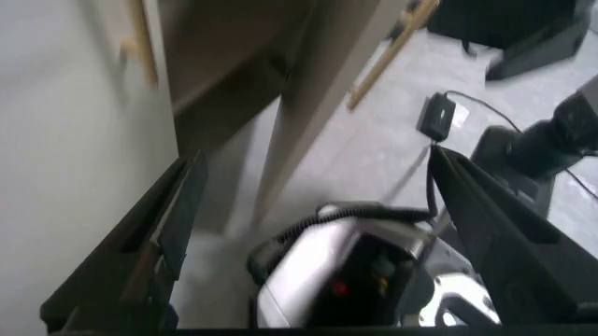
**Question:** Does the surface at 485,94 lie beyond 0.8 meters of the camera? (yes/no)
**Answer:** yes

